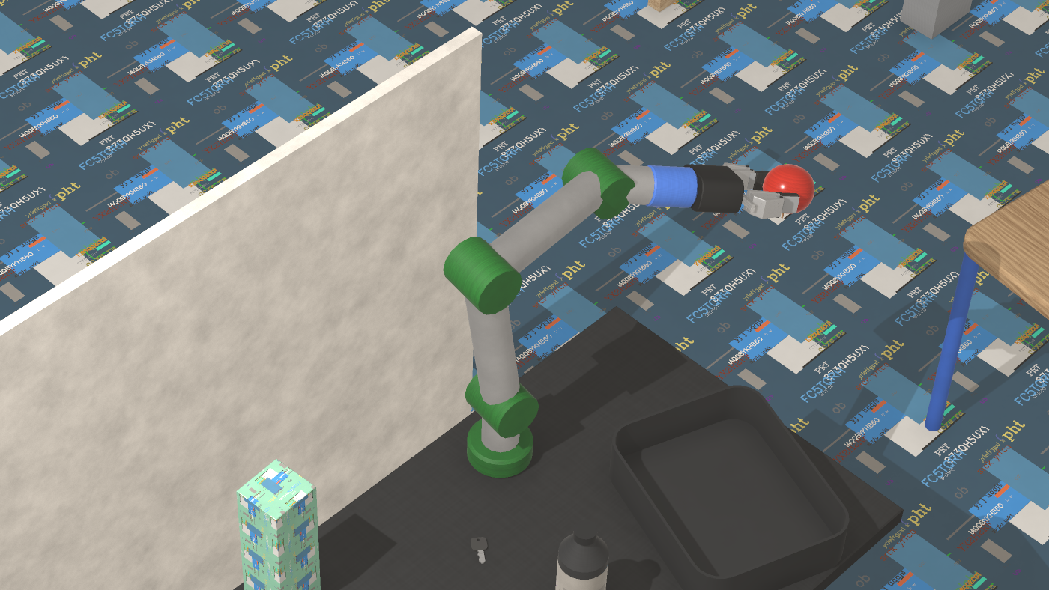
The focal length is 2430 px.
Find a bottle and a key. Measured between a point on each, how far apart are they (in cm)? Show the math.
Bottle: at (582, 559), depth ≈ 303.2 cm
Key: at (479, 547), depth ≈ 318.4 cm
Offset across the image ≈ 13.1 cm
Depth offset = 318.4 − 303.2 = 15.2 cm
Distance = √(offset across the image² + depth offset²) = √(13.1² + 15.2²) = 20.1 cm
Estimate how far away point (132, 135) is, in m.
4.720
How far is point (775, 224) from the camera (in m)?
4.610
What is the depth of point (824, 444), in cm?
423.2
